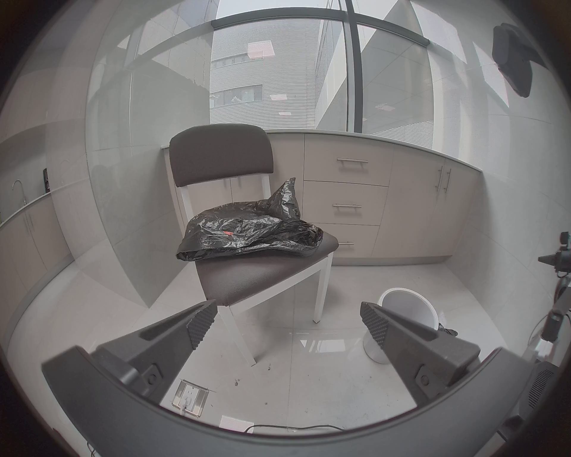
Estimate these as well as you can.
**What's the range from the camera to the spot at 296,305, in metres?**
Roughly 0.725 metres from the viewpoint.

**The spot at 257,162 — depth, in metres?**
It's about 0.578 metres away.

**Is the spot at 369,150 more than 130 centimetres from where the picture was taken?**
no

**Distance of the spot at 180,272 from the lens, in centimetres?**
89.5 centimetres from the camera.

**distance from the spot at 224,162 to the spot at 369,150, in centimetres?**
Just about 64.2 centimetres.

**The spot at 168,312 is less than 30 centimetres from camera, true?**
no

